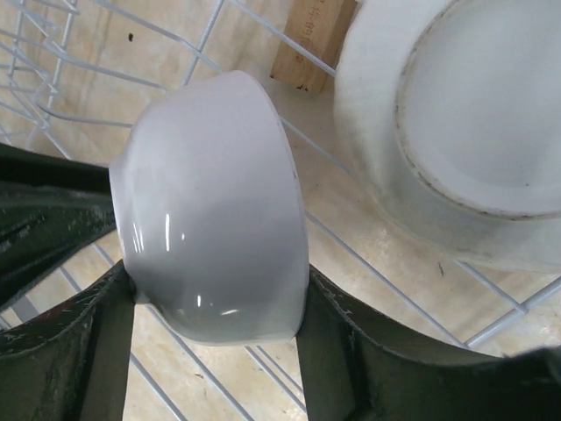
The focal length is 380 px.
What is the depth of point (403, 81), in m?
0.10
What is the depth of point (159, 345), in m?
0.33
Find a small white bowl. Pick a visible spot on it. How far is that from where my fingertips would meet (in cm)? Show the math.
Where the fingertips would meet: pixel (218, 265), depth: about 14.9 cm
Small white bowl: pixel (212, 210), depth: about 11.2 cm
Ahead = object depth - fingertip depth = 11.2 - 14.9 = -3.7 cm
Right of the fingertips: about -0.1 cm
Down from the fingertips: about -2.1 cm
Total distance = sqrt(ahead^2 + right^2 + down^2) = sqrt((-3.7)^2 + (-0.1)^2 + (-2.1)^2) = 4.3 cm
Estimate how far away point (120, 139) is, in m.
0.29
